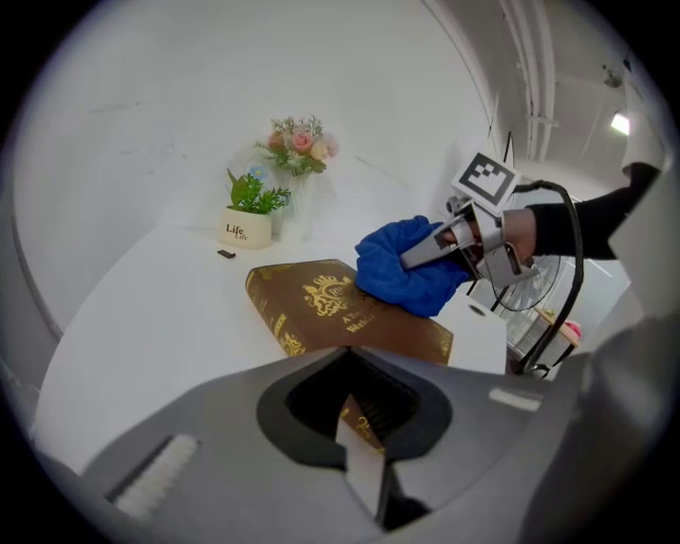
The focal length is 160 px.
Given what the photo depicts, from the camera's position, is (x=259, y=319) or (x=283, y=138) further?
(x=283, y=138)

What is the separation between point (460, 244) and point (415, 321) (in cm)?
10.6

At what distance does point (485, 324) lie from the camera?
1.112ft

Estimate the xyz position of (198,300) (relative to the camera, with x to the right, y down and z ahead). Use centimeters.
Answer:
(-16.9, 3.6, 15.1)

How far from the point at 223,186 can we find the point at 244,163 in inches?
3.04

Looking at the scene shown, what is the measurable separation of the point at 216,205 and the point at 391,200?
0.633 meters

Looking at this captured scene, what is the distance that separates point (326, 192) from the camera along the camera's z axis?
482 millimetres

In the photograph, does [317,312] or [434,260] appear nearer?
[317,312]

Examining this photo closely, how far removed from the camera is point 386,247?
0.205 metres

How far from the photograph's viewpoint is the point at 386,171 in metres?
0.563

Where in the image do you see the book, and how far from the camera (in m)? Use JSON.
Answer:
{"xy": [320, 308], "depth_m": 0.150}

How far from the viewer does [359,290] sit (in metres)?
0.204

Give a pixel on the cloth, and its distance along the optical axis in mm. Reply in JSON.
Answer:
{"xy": [412, 274], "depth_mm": 199}

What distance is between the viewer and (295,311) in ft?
0.448

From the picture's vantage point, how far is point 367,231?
648 millimetres

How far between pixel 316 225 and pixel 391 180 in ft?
1.233

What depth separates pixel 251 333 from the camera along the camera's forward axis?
0.476ft

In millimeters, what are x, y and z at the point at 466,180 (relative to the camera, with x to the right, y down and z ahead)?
(138, -99, 136)

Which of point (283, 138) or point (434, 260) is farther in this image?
point (283, 138)
